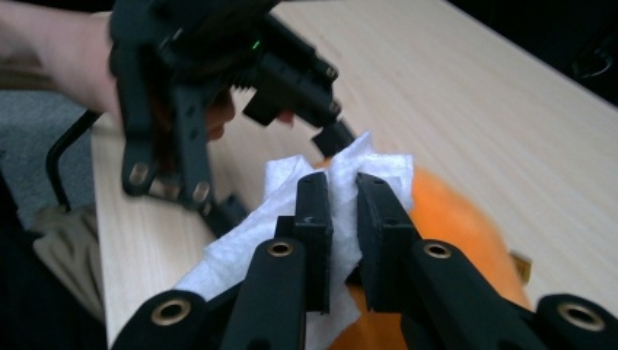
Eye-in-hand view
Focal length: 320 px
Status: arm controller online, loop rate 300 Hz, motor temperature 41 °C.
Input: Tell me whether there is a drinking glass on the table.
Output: No, there is no drinking glass in view on the table.
Input: For this image, determine the depth of the spot at (244,140).
Output: around 28.8 centimetres
Input: Which is farther away in this picture, the spot at (503,78) or the spot at pixel (445,219)?
Output: the spot at (503,78)
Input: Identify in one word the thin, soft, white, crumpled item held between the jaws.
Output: Tissue
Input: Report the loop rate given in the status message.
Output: 300 Hz
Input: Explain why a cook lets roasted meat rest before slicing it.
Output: Resting lets the juices settle back through the meat, so less runs out when it is cut.
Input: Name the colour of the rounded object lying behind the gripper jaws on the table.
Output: Orange
Input: Please report the distance between the lens and the spot at (193,32).
Output: around 11.8 centimetres
